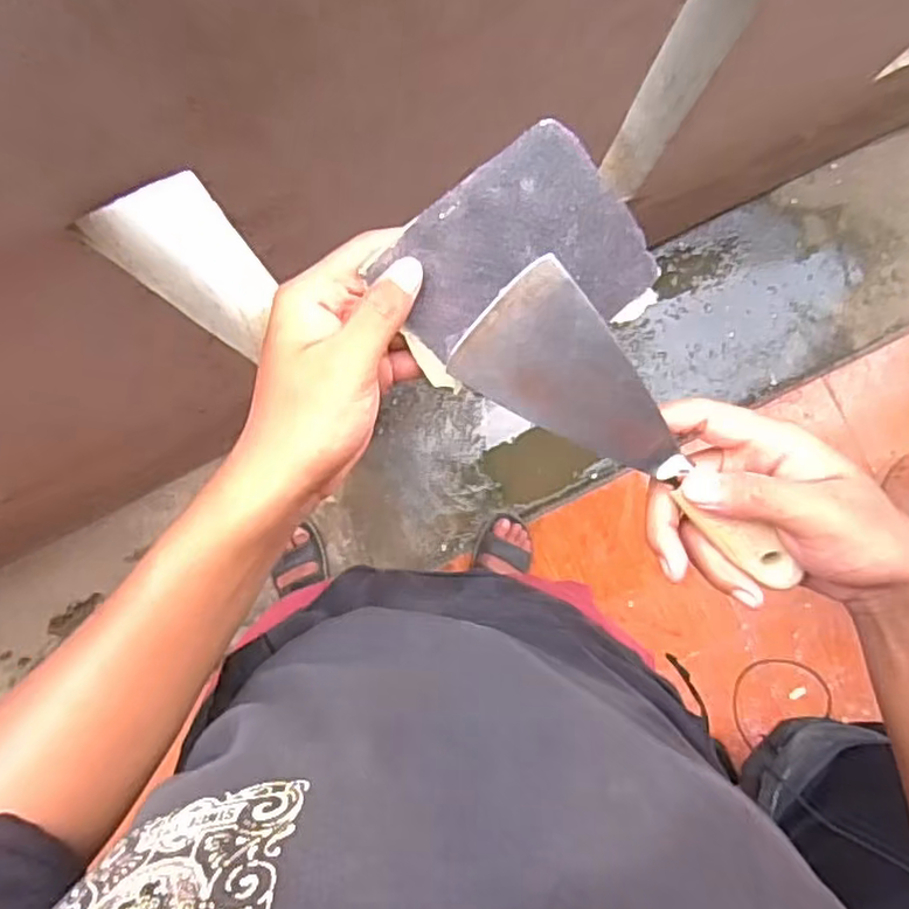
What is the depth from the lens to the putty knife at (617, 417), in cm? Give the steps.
Edge pixels: (527, 265), (784, 590)
Real size across the view ≈ 20.3 cm
Size in pixels = sqrt((784 - 527)^2 + (590 - 265)^2) = 414 px
Focal length ≈ 750 px
Distance = focal length * real size / size in pixels = 750 * 20.3 / 414 = 36.8 cm
